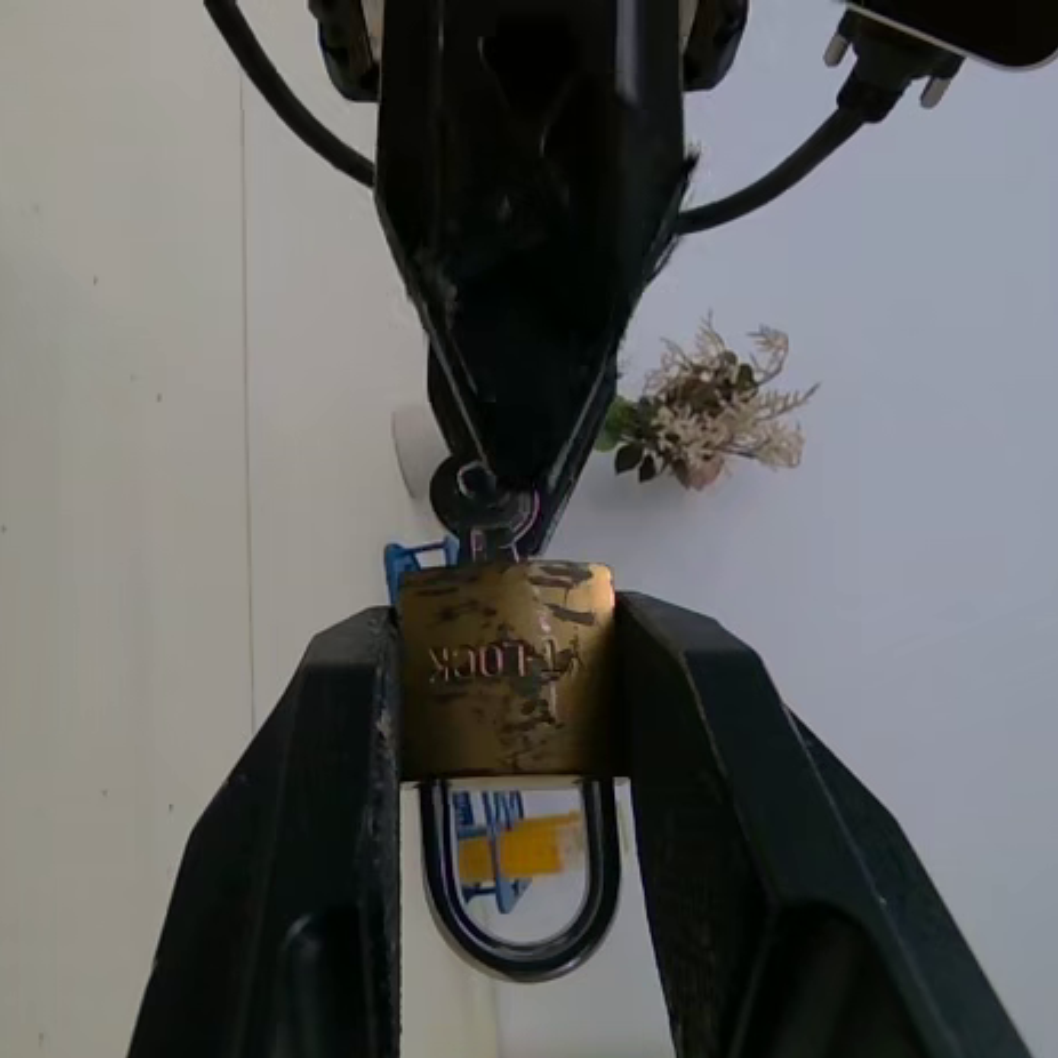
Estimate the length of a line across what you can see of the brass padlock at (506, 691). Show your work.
True size ~ 2.3 cm
Edges: (505, 560), (508, 775)
Size in pixels = sqrt((508 - 505)**2 + (775 - 560)**2) = 215 px
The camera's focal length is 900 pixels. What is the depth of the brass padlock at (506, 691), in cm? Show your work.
Distance from the camera = focal length * true size / size in pixels = 900 * 2.3 / 215 = 9.6 cm
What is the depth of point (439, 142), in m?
0.089
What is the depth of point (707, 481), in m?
0.721
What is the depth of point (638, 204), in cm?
8.8
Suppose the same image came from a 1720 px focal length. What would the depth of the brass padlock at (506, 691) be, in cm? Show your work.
Distance from the camera = focal length * true size / size in pixels = 1720 * 2.3 / 215 = 18.4 cm
